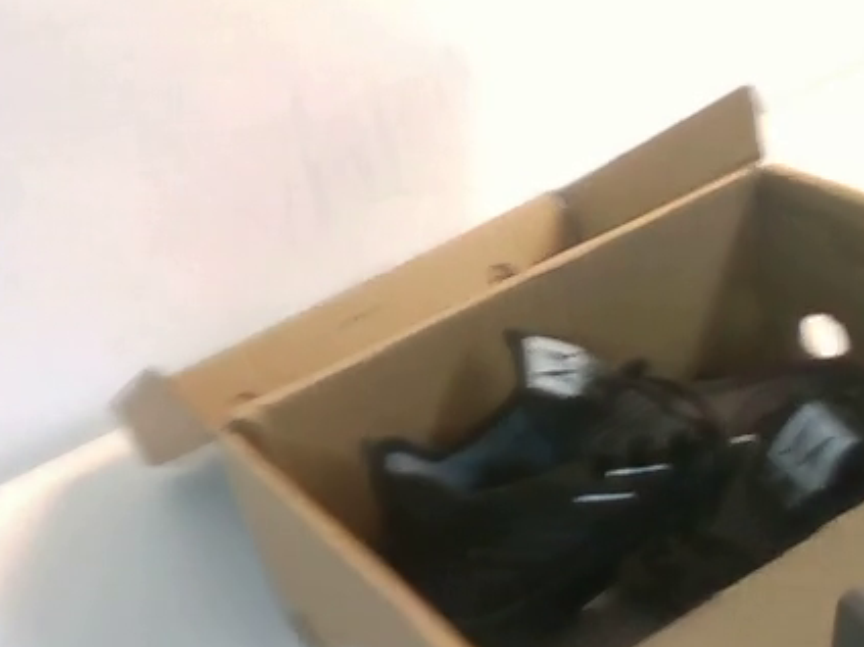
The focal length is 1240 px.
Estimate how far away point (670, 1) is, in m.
0.877
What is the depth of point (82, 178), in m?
0.693
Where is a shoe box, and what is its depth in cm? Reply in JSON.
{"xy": [691, 256], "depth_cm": 62.8}
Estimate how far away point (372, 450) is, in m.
0.507
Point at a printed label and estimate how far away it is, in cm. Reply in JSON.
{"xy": [803, 456], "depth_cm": 46.1}
